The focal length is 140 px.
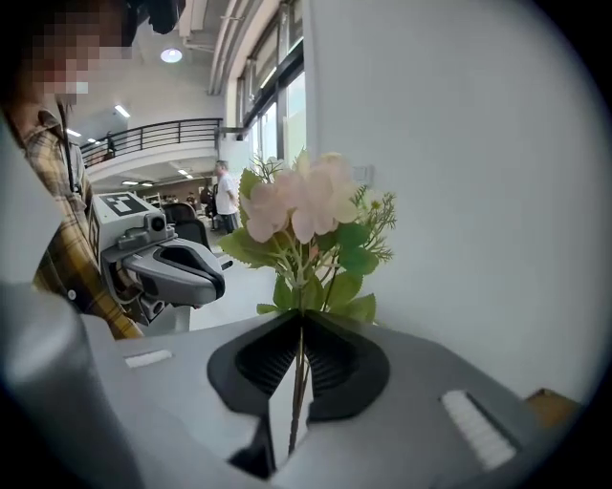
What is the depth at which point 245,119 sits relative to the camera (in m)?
2.30

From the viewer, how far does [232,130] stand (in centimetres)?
234.1

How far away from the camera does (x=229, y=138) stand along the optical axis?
2.48 m

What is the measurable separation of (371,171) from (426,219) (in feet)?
0.91

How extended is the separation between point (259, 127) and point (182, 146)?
3521 millimetres

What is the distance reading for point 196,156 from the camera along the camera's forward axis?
3.62m

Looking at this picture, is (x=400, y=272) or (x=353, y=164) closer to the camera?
(x=400, y=272)

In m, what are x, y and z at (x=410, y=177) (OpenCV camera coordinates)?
(0.367, -0.216, 0.409)

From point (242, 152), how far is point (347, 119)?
2877 mm

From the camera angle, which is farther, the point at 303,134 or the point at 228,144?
the point at 228,144

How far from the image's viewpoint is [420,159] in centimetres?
36.5

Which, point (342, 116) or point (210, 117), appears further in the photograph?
point (210, 117)

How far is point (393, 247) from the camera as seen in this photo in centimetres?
52.1

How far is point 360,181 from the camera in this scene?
0.55m

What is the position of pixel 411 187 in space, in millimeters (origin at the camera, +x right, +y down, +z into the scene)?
(372, -180, 417)

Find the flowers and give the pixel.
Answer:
[301, 215]

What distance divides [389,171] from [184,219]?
1.36m

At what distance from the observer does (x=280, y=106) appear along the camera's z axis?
135.1 cm
